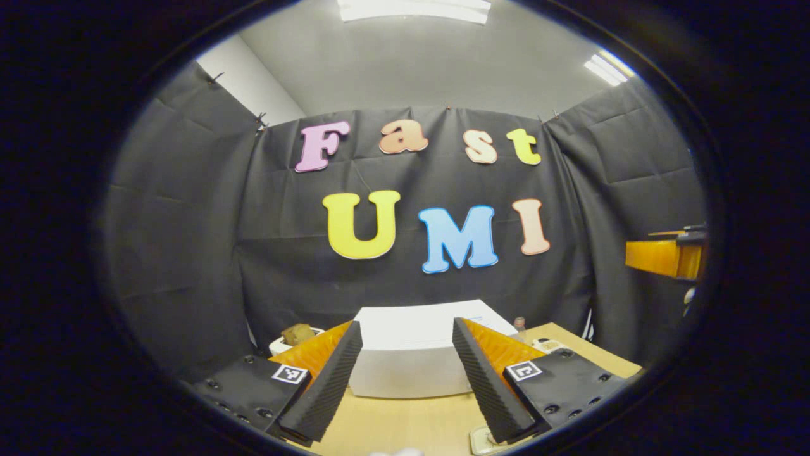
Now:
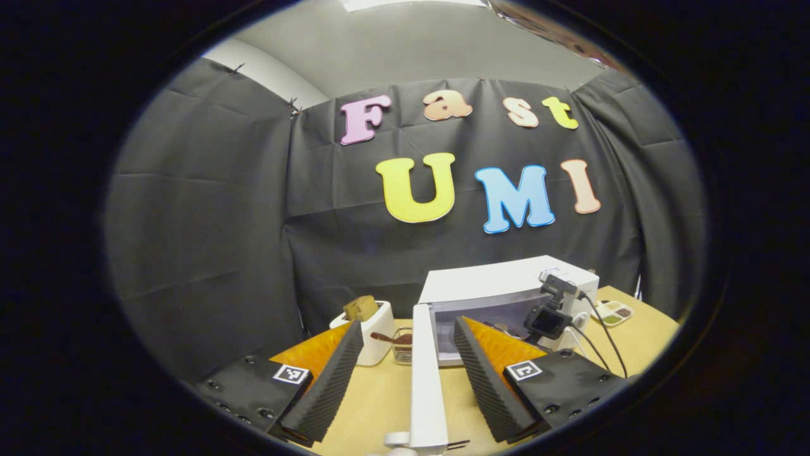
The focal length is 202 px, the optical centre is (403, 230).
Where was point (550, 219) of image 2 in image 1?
[493, 260]
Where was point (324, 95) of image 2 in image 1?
[299, 110]
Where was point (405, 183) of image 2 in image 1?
[348, 220]
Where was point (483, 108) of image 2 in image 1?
[440, 142]
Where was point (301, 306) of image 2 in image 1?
[251, 323]
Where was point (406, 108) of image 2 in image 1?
[363, 138]
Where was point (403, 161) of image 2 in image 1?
[349, 196]
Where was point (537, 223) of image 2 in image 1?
[478, 264]
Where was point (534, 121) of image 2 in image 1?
[492, 157]
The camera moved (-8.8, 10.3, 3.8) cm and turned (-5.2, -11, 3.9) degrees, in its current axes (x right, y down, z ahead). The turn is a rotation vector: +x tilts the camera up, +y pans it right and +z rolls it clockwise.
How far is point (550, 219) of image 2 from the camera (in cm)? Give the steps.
Match in image 1: (493, 260)
Lens distortion: too large to triangulate
Estimated depth ≈ 73.5 cm
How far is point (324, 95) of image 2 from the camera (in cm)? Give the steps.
Match in image 1: (299, 110)
Lens distortion: too large to triangulate
Estimated depth ≈ 192.9 cm
